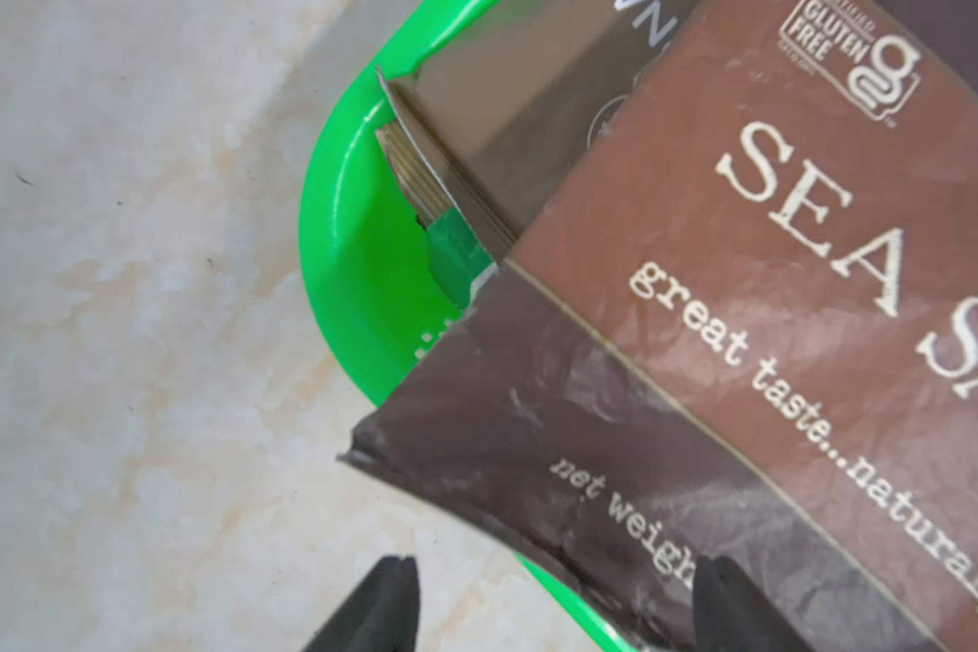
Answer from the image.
How much should the end effector move right or left, up or down, and forward or back to get to the brown bag seen at 831,333?
6.5 cm right, then 3.1 cm up, then 3.1 cm forward.

